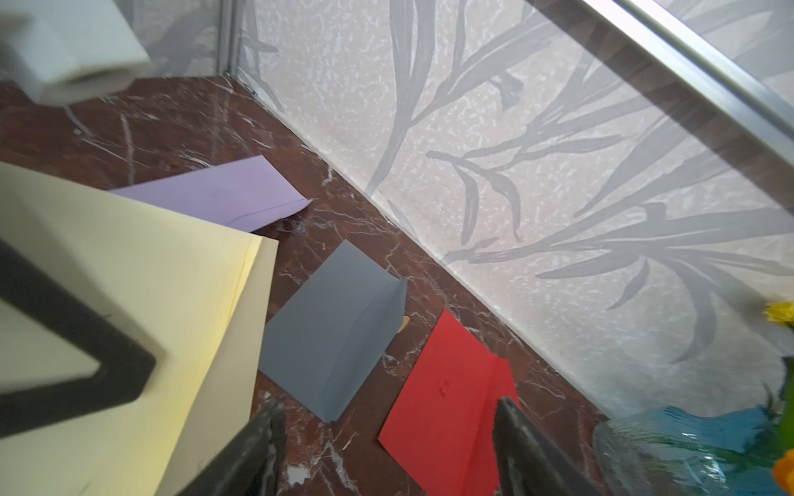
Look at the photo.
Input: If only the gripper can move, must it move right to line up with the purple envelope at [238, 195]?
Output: No
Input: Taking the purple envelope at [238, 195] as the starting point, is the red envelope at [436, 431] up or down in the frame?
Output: down
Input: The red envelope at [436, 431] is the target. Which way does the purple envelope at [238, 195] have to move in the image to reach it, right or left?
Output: right
